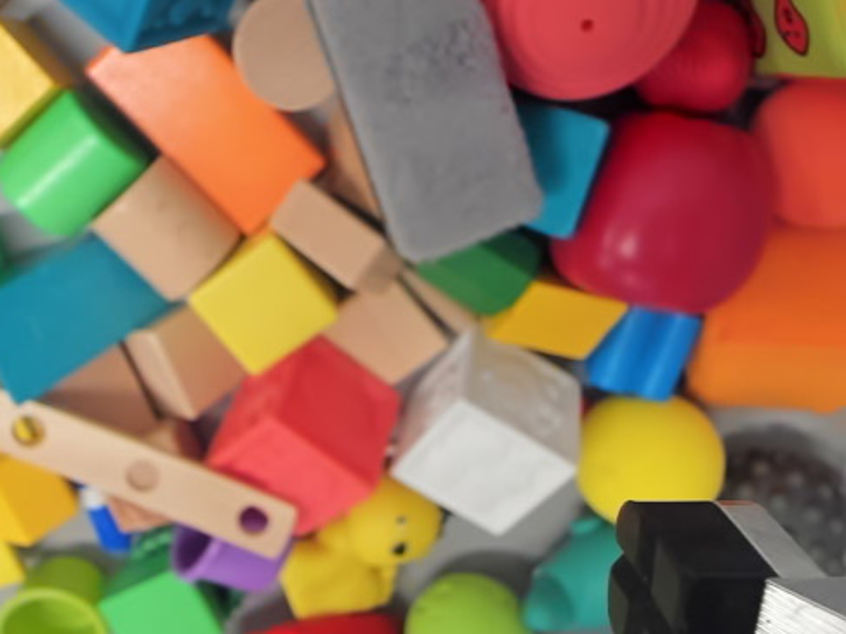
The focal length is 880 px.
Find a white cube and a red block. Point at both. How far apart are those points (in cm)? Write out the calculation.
White cube: pixel (490, 426), depth ~ 34.3 cm
Red block: pixel (304, 431), depth ~ 34.4 cm
Gap across the image ~ 7.2 cm
Depth gap = 34.4 - 34.3 = 0.1 cm
Distance = sqrt(gap across the image**2 + depth gap**2) = sqrt(7.2**2 + 0.1**2) = 7.2 cm
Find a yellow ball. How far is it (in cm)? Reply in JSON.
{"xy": [645, 449], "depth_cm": 36.7}
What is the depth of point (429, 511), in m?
0.39
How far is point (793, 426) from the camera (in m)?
0.41
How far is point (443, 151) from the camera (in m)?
0.29
